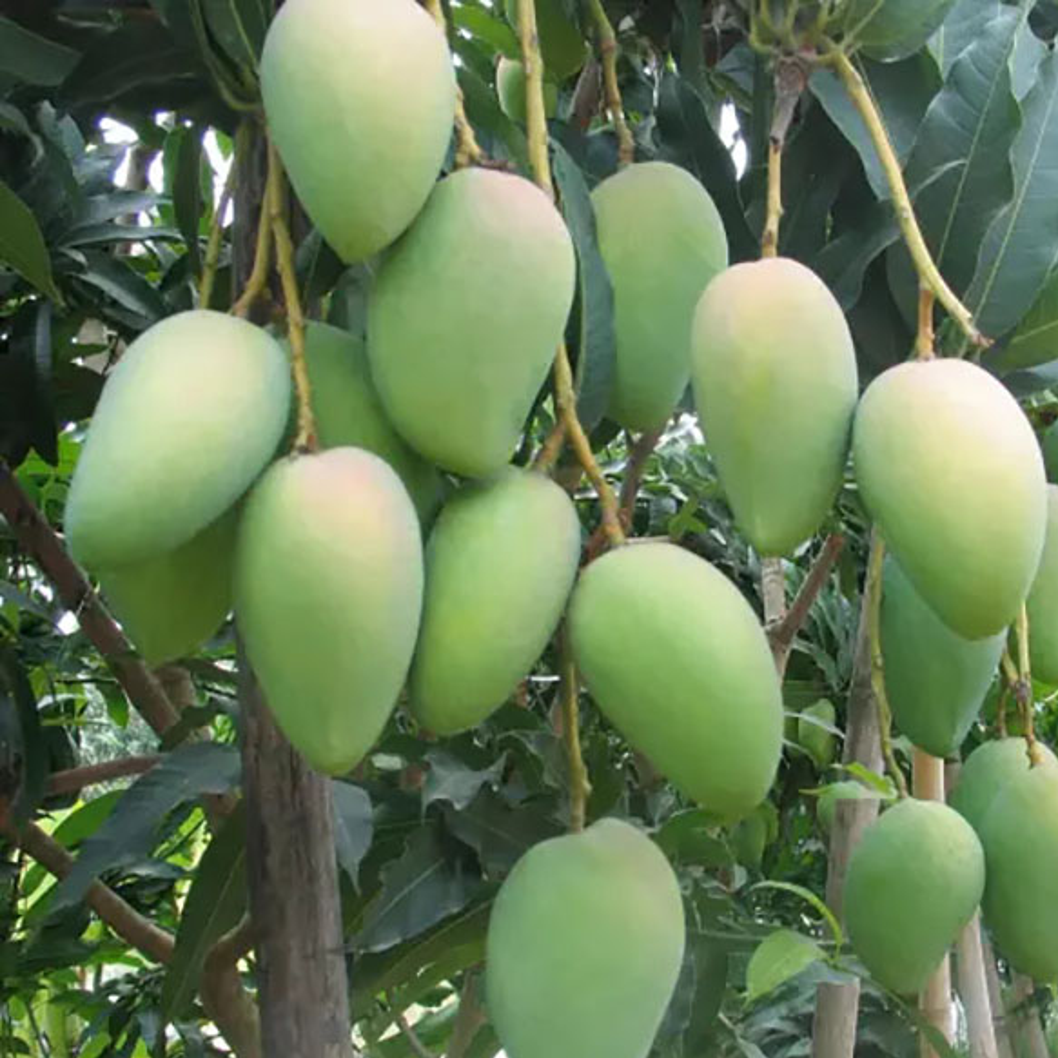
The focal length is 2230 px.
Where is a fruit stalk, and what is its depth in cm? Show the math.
Location: (901, 195)
Edges: (835, 49), (980, 347)
Apparent span = √((980 − 835)² + (347 − 49)²) = 331 px
True span ≈ 14.2 cm
Distance from the camera = focal length × true span ÷ apparent span = 2230 × 14.2 ÷ 331 = 95.7 cm
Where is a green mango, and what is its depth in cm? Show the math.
Location: (331, 599)
Edges: (327, 450), (331, 773)
Apparent span = √((331 − 327)² + (773 − 450)²) = 323 px
True span ≈ 12.2 cm
Distance from the camera = focal length × true span ÷ apparent span = 2230 × 12.2 ÷ 323 = 84.2 cm
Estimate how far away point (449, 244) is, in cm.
87.2
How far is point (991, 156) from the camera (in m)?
1.04
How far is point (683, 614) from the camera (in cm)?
88.1
